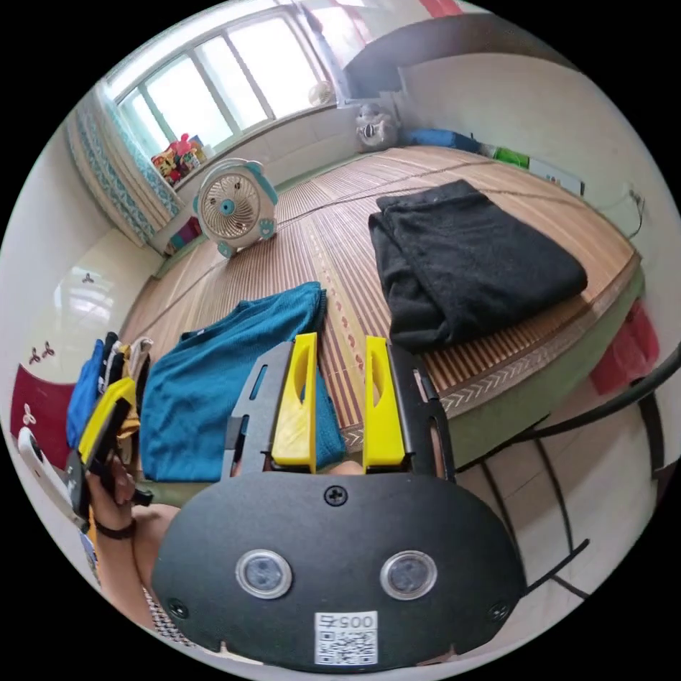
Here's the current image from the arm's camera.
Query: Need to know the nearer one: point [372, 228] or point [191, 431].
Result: Point [191, 431] is in front.
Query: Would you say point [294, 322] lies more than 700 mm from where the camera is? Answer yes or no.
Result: no
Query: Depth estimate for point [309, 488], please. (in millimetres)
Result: Depth: 45 mm.
